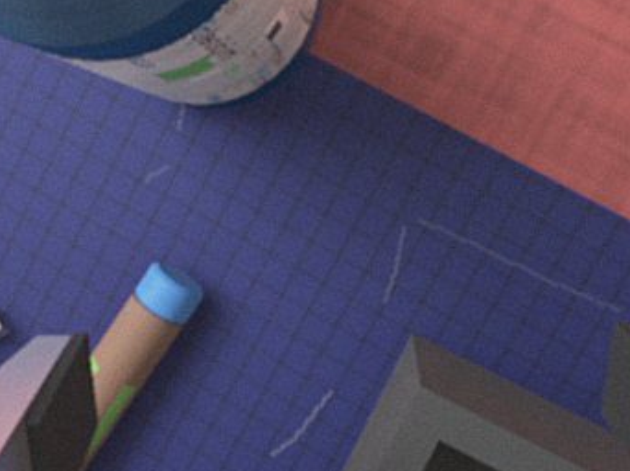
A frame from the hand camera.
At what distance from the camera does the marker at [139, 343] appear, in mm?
189
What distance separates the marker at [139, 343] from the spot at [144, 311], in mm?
8
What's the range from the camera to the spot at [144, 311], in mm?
188
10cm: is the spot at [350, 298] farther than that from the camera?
Yes
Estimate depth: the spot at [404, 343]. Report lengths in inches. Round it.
8
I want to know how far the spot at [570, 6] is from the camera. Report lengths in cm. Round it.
19
